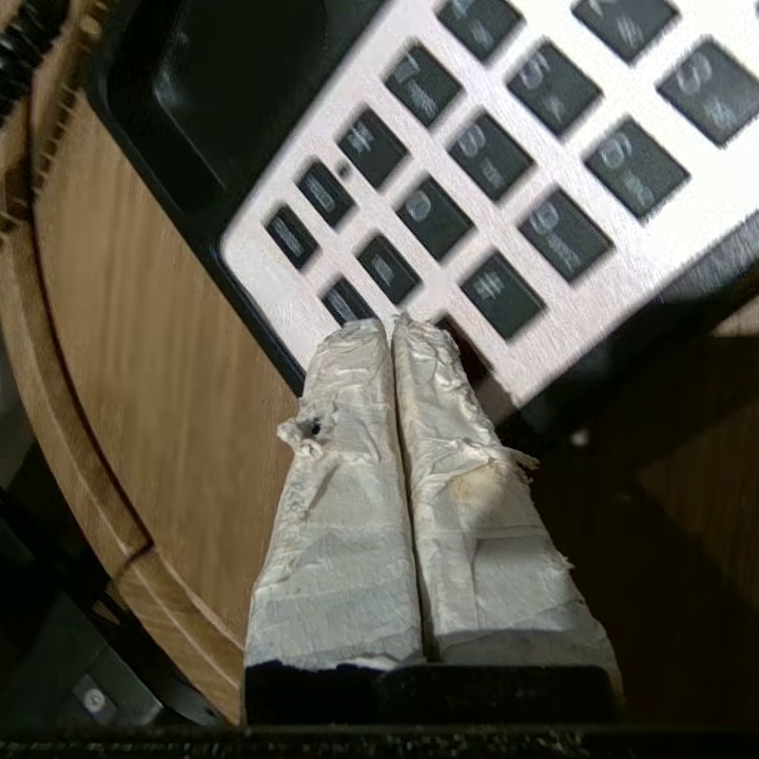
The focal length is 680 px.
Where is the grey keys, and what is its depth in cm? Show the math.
Position in the image: (484, 159)
Endpoints: (463, 131), (514, 181)
Apparent size = sqrt((514 - 463)^2 + (181 - 131)^2) = 71 px
Real size ≈ 1.4 cm
Depth = focal length * real size / apparent size = 680 * 1.4 / 71 = 13.4 cm
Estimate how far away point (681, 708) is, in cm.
14.7
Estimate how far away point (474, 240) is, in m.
0.128
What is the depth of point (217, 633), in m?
0.204
